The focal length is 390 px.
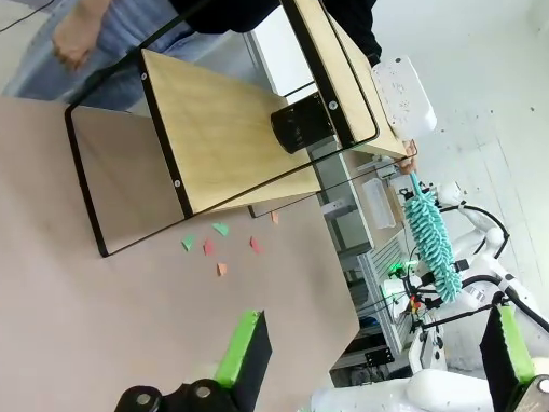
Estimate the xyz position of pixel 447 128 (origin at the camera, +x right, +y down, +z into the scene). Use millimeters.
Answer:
(1608, -723, 3365)

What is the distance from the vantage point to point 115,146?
1.780 feet

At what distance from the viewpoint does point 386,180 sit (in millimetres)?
2541

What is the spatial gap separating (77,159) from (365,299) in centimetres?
189.3

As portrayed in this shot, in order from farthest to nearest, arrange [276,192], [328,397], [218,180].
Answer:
[328,397] > [276,192] > [218,180]

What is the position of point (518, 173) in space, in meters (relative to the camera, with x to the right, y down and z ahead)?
(2.191, -0.301, 3.044)

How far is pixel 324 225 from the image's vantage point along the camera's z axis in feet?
3.821

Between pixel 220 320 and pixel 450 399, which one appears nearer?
pixel 220 320

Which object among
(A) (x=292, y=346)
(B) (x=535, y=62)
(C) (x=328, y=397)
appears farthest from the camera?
(B) (x=535, y=62)

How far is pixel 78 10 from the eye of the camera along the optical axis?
0.542 metres

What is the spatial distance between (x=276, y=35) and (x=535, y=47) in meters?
2.770

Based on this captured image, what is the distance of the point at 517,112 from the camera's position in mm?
2995

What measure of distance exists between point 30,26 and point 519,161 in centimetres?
371.2

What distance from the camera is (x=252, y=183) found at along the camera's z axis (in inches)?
20.45

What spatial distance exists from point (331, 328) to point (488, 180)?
9.600 feet

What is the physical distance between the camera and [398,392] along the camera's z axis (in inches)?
35.36

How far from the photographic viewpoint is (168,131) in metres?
0.399

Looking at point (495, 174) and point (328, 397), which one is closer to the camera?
point (328, 397)

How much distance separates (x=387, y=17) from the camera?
2.662m

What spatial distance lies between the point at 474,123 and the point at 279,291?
3.167 metres

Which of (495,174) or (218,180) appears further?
(495,174)

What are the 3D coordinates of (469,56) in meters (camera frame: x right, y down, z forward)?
(1.816, -1.399, 3.158)

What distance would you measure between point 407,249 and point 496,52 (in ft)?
6.651
